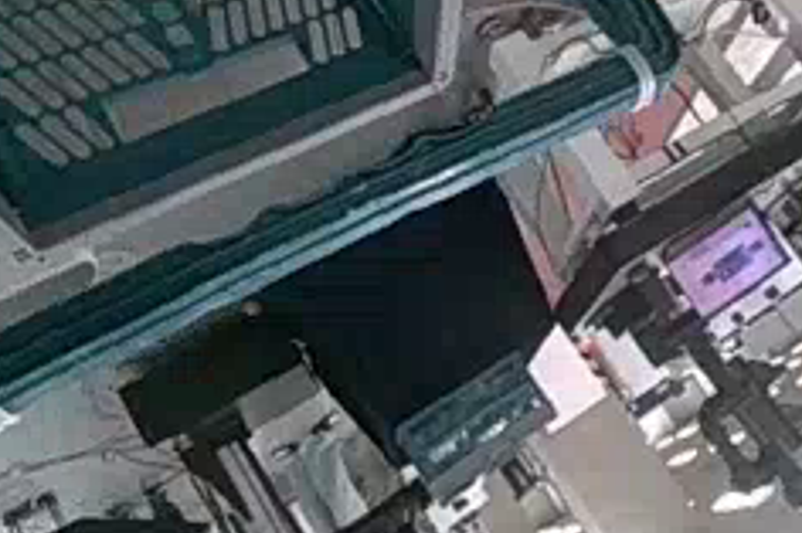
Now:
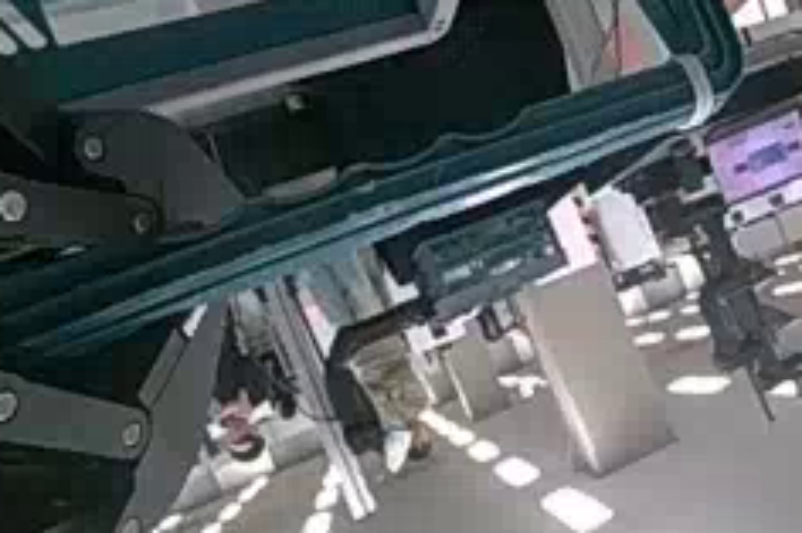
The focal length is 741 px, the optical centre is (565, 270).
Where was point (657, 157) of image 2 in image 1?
[617, 288]
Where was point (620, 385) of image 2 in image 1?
[662, 515]
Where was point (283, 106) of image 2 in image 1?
[240, 311]
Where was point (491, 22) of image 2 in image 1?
hidden
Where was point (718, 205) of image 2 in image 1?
[697, 320]
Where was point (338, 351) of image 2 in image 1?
out of view
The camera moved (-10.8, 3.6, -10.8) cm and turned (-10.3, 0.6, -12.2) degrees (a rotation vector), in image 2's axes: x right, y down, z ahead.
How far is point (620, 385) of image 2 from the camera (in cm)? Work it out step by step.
Match in image 1: (662, 515)
Lens distortion: small
Without the rotation = (662, 515) rotated by (10.3, -0.6, 12.2) degrees = (612, 388)
Shift in x = 612 − 620 = -8 px, too small to triangulate
Depth ≈ 672.2 cm
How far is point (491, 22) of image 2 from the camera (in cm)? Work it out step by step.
Match in image 1: hidden, so can't triangulate
Depth ≈ 234.3 cm
